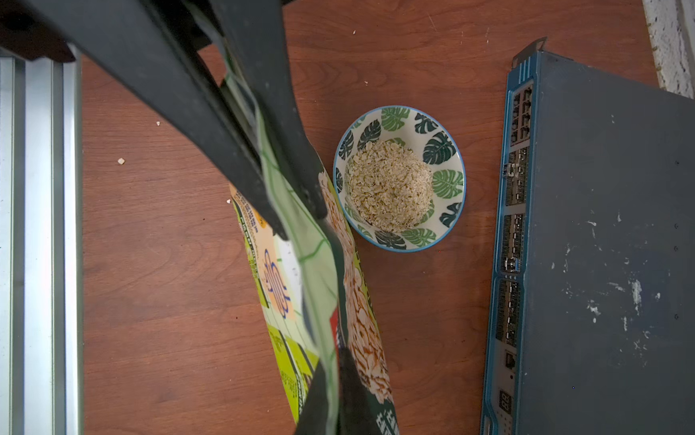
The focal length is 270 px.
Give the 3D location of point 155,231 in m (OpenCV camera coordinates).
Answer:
(-0.180, 0.012, 0.244)

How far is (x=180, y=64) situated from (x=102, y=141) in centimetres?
26.6

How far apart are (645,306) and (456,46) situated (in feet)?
1.106

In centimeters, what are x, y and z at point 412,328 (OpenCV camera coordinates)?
(6.7, 10.8, 28.6)

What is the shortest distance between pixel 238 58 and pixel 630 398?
429 millimetres

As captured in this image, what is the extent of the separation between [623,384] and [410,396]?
0.212 metres

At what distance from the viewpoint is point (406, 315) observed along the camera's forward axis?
28.6 cm

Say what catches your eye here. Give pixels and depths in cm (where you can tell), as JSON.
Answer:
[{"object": "upright pouch", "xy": [283, 275]}, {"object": "breakfast bowl", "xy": [445, 151], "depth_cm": 25.8}, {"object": "desk", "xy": [155, 246], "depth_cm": 24.3}]

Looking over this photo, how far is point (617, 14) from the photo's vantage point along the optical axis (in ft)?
1.274

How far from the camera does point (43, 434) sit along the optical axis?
216 mm

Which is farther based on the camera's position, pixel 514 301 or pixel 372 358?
pixel 514 301

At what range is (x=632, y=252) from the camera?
0.301m

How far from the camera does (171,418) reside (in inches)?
9.27

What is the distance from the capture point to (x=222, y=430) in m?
0.243

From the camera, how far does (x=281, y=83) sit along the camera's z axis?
0.069 metres

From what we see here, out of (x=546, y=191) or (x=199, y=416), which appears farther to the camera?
(x=546, y=191)

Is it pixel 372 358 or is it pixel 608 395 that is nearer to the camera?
pixel 372 358

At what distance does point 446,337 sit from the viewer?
29.3 cm
